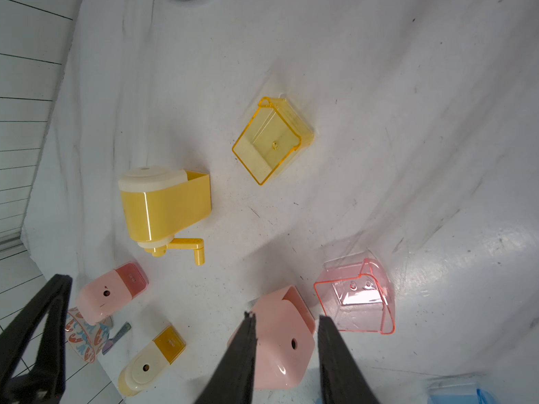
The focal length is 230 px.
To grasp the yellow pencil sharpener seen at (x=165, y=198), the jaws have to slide left.
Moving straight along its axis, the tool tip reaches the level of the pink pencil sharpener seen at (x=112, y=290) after 7.6 in.
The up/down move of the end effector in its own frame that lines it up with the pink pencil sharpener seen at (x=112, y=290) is 7.4 in down.
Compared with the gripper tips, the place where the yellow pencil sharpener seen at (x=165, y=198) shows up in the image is higher.
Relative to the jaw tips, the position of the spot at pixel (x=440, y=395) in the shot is lower.
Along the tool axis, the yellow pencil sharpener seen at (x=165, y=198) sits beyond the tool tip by 5.4 in.
